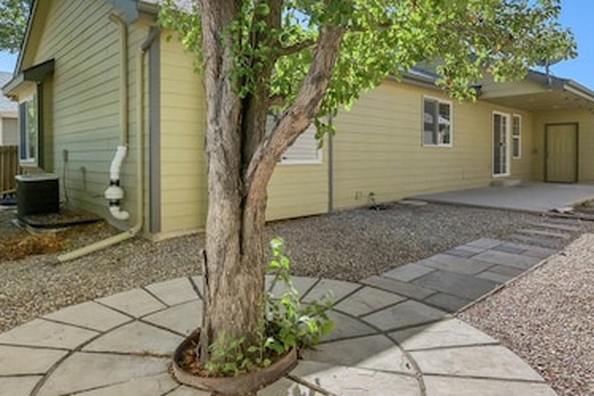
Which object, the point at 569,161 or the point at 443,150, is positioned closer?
the point at 443,150

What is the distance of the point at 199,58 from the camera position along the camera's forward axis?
2979 millimetres

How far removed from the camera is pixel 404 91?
910cm

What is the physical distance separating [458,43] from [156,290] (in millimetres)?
3208

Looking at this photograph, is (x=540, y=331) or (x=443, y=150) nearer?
(x=540, y=331)

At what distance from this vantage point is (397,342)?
104 inches

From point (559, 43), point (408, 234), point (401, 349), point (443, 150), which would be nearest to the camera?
point (401, 349)

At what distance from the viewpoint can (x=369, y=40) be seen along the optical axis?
2.69 metres

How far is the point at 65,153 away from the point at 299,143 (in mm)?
4510

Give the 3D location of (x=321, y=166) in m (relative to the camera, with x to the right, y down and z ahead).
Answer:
(0.42, -0.59, 7.33)

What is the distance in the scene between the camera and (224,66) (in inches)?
83.4

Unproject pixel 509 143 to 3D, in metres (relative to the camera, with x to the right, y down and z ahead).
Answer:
(6.67, -1.77, 13.31)

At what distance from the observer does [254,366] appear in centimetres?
224

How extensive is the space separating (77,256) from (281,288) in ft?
8.29

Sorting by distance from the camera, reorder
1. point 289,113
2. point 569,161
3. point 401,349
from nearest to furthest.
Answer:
point 289,113, point 401,349, point 569,161

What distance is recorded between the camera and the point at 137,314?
306 centimetres

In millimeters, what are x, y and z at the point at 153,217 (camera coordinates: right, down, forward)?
(-1847, 220, 5342)

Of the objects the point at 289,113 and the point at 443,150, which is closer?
the point at 289,113

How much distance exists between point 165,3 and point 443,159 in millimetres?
8881

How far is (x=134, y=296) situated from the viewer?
341 cm

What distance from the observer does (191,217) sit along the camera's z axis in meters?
5.62

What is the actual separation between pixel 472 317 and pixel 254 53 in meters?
2.34

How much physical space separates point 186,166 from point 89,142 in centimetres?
242
